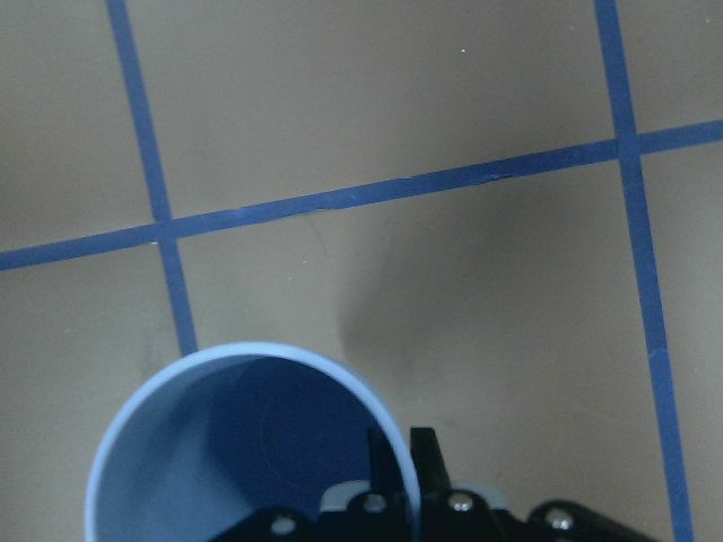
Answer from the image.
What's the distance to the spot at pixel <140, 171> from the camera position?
270 millimeters
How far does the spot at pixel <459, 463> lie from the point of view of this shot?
269 millimeters
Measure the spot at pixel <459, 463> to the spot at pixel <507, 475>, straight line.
25 millimeters
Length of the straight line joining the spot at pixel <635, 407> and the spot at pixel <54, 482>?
314 millimeters
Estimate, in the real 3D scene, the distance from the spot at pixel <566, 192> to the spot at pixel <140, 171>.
215 millimeters
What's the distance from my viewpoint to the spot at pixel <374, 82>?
256 millimeters
